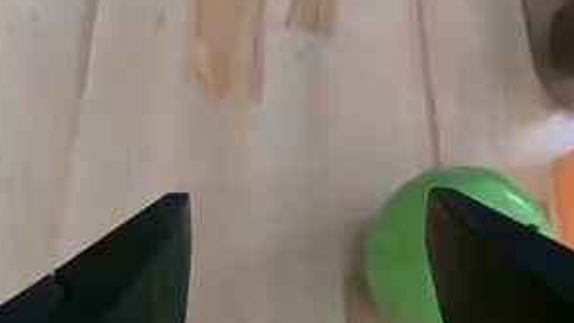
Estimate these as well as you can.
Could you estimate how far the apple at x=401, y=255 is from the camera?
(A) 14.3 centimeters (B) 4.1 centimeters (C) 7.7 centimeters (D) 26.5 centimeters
(D)
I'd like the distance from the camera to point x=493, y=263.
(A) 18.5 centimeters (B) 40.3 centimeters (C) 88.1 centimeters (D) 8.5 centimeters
(D)
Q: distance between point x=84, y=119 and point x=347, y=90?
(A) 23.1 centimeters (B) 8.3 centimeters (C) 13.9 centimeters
(C)
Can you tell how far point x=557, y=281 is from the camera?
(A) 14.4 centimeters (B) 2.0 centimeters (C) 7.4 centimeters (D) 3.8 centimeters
(C)
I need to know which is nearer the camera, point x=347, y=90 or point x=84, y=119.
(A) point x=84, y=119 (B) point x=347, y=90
(A)
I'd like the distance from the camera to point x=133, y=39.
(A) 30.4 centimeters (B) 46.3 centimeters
(A)
